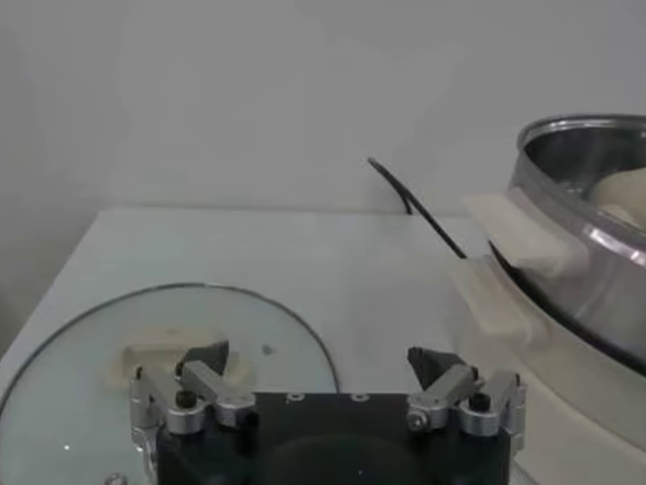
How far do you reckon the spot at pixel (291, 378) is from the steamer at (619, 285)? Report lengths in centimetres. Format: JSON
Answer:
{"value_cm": 26.1}
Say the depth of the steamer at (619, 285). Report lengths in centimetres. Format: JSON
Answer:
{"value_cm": 25.4}
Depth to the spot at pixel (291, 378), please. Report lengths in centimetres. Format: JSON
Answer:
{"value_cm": 40.1}
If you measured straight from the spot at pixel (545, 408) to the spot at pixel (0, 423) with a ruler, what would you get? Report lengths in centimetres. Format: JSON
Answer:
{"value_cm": 40.9}
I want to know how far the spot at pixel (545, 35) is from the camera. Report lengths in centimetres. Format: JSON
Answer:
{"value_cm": 56.5}
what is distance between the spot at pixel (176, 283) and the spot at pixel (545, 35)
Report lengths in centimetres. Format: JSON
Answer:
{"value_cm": 53.5}
